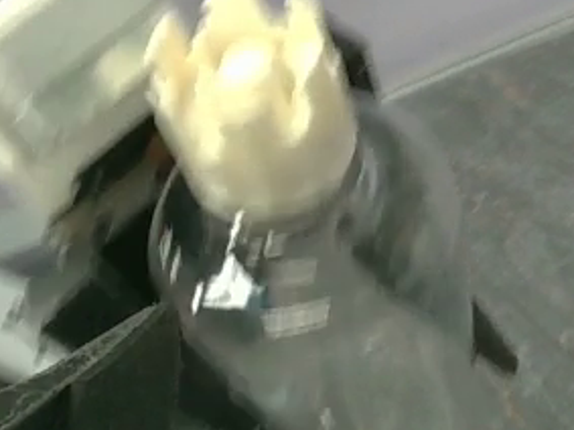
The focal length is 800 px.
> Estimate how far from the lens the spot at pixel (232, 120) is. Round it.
0.13 meters.
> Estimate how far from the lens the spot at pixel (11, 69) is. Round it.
0.15 meters.
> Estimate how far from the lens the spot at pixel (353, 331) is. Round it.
0.15 meters.
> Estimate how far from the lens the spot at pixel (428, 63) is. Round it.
0.84 meters.
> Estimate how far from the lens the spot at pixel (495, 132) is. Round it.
0.74 meters.
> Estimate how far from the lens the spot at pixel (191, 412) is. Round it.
0.22 meters.
